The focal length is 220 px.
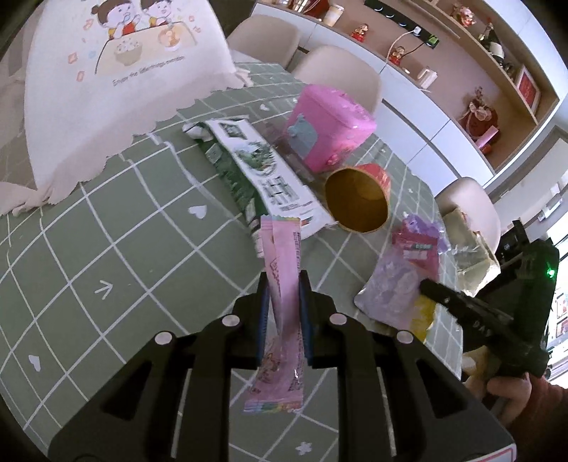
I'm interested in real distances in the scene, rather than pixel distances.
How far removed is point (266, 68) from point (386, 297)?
1.743 ft

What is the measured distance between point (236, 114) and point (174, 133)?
0.100m

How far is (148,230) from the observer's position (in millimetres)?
145

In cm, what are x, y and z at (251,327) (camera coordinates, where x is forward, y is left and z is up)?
(7.3, 1.1, -3.7)

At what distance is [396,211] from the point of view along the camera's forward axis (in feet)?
1.017

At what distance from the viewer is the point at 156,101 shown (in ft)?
0.659

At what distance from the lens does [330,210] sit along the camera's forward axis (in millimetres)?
233

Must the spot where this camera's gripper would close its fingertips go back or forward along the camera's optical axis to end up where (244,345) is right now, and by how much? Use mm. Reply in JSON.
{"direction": "back", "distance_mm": 66}

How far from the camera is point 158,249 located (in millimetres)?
142

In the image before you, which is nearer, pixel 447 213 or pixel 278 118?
pixel 278 118

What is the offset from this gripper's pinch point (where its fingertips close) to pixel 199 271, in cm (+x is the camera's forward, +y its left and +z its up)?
(1.8, 6.0, 0.2)

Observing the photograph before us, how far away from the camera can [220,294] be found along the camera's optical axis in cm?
14.7

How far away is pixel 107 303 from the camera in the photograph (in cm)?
10.5

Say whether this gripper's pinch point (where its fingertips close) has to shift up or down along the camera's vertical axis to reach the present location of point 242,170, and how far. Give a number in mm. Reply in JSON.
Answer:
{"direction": "up", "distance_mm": 81}

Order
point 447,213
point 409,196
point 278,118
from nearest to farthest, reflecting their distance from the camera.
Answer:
point 278,118 → point 409,196 → point 447,213

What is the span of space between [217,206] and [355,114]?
166mm

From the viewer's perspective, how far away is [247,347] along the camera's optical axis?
6.4 cm

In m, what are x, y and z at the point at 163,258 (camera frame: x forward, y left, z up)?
(0.141, 0.086, -0.023)

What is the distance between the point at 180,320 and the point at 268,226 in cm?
8.7

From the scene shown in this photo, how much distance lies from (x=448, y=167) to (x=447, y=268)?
93.3cm

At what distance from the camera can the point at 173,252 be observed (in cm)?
14.7

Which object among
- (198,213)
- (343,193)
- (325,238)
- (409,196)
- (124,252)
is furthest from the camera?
(409,196)

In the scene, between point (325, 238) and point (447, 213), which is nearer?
point (325, 238)

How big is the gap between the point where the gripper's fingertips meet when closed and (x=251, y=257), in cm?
4.9

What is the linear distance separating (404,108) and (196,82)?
1029 mm

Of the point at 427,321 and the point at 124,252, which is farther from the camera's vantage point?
the point at 427,321

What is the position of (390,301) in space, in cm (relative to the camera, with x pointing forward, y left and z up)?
(19.3, -11.1, -7.6)
